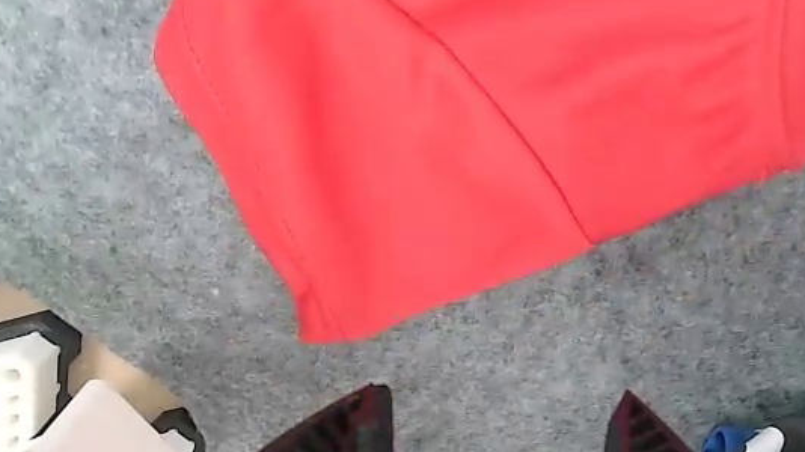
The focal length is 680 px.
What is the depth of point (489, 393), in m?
0.24
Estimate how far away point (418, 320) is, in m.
0.23
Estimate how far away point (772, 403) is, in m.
0.24
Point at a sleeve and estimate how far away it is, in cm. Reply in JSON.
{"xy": [379, 158], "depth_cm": 20.4}
